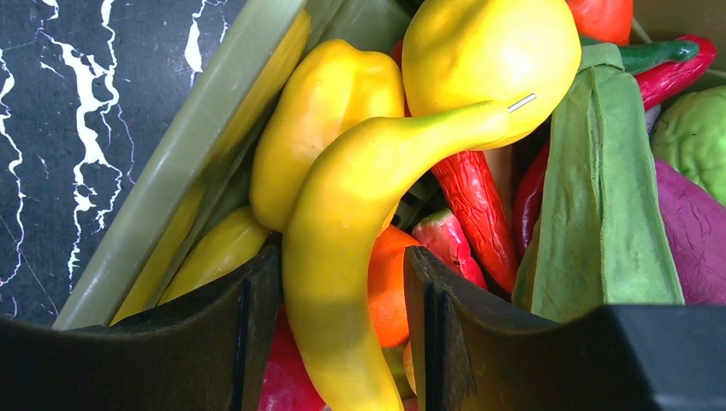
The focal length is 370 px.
Project the fingertip-to-pale green round food vector onto the approach axis: how long is it?
6.8 centimeters forward.

side-to-side offset of the pale green round food from fingertips
It comes to 18.0 centimeters to the right.

